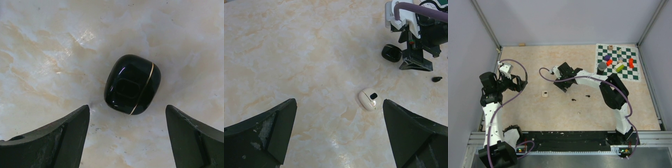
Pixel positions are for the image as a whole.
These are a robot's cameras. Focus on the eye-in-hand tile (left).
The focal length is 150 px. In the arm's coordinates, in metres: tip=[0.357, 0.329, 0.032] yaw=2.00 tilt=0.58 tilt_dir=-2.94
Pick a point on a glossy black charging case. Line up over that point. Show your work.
Glossy black charging case: pixel (132, 84)
Spot straight below the gripper: (127, 107)
Gap right in the picture ~ 0.004 m
Gap up in the picture ~ 0.027 m
Picture right, in the arm's axes = (cos(yaw), sin(yaw)) = (cos(2.00), sin(2.00)) = (-0.416, 0.909)
Picture up, in the arm's axes = (-sin(yaw), cos(yaw)) = (-0.909, -0.416)
Move = gap right * picture right + gap up * picture up = 0.004 * (-0.416, 0.909) + 0.027 * (-0.909, -0.416) = (-0.026, -0.008) m
Target = tip + move = (0.357, 0.329) + (-0.026, -0.008) = (0.331, 0.321) m
Distance to move = sqrt((-0.026)**2 + (-0.008)**2) = 0.027 m
Already lined up (within 0.02 m)? 0.027 >= 0.02, so no
